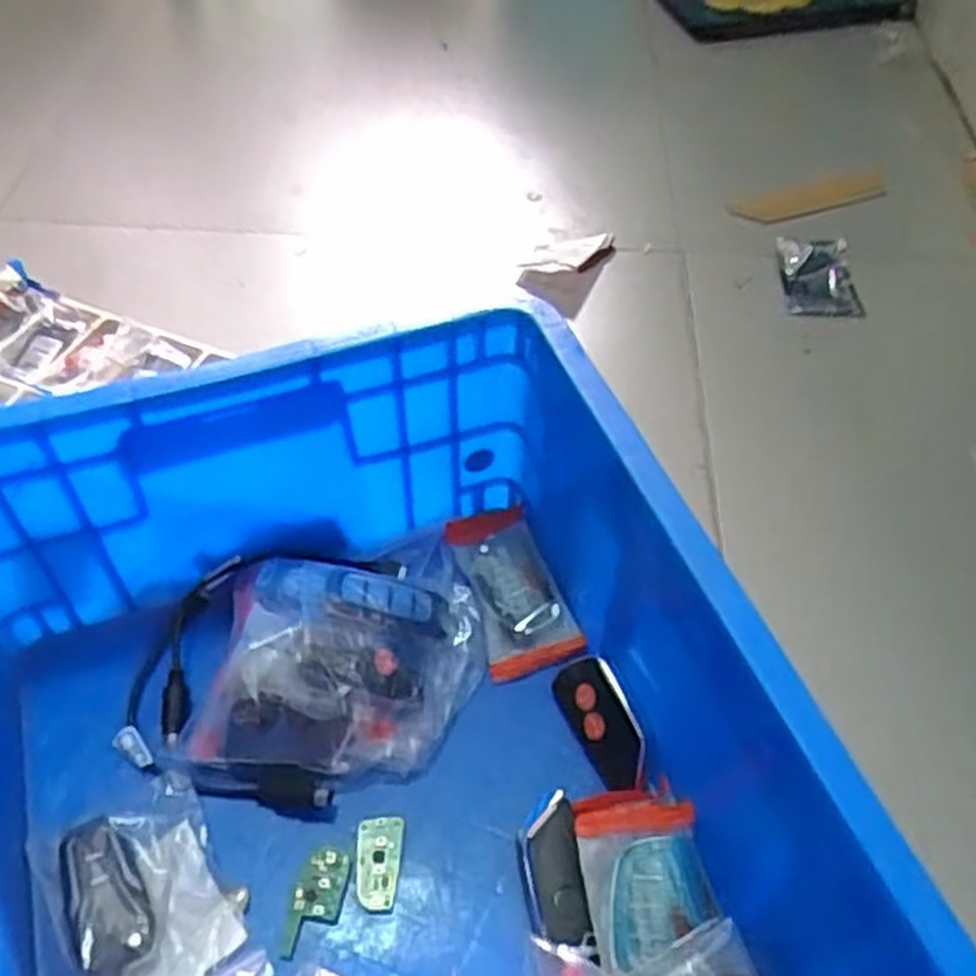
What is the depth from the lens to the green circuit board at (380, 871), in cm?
42.6
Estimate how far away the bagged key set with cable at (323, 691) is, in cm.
47.2
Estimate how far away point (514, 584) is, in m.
0.504
